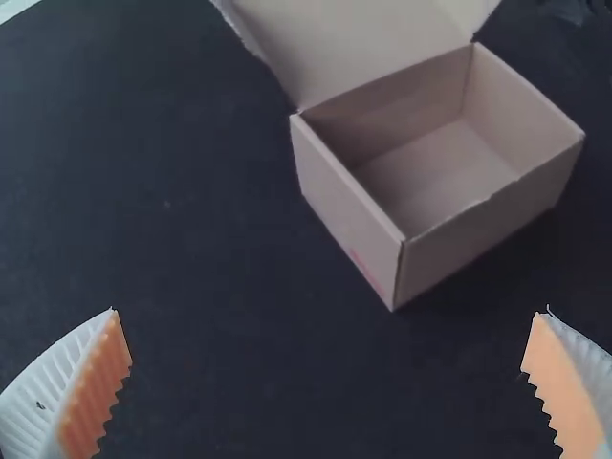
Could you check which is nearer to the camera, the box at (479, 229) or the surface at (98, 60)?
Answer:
the box at (479, 229)
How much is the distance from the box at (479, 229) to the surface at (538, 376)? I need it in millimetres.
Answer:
226 mm
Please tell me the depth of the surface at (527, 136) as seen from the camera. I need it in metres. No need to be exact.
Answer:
0.39 m
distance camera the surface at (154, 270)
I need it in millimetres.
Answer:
390 mm
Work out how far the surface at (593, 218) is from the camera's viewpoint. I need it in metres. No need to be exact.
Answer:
0.40 m
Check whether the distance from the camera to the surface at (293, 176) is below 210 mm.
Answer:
no
